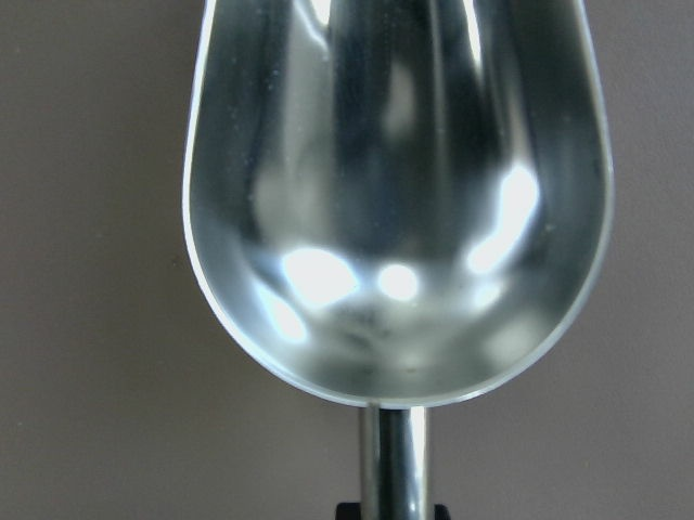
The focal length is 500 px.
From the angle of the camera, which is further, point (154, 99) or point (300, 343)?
point (154, 99)

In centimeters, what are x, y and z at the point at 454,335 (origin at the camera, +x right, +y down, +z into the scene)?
(2.7, 1.9, 12.6)

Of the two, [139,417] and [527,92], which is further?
[139,417]

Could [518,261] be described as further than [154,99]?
No

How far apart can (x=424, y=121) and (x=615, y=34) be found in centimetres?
6.6

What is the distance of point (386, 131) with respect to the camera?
133mm

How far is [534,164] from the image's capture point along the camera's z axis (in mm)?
132

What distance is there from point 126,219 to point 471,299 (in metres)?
0.126

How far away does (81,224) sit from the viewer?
0.606 ft

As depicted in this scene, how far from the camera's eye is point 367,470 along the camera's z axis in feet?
0.384

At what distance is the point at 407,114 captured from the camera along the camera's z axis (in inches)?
5.21

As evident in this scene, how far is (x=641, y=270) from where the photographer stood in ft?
0.518

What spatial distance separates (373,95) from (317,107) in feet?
0.050

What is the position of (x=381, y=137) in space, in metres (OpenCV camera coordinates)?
(0.009, -0.032, 0.133)

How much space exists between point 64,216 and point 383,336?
13.3cm

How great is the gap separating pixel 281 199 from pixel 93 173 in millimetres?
90

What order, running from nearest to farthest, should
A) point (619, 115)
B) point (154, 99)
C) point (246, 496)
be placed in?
point (619, 115), point (154, 99), point (246, 496)

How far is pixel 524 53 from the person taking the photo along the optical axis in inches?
5.21

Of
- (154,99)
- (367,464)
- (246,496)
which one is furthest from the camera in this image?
(246,496)

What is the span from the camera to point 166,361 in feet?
0.627

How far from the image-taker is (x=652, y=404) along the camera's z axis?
16.6 cm

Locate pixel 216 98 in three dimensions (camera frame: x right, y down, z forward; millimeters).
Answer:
(-34, -42, 130)

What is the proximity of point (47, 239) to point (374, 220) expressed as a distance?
133 millimetres
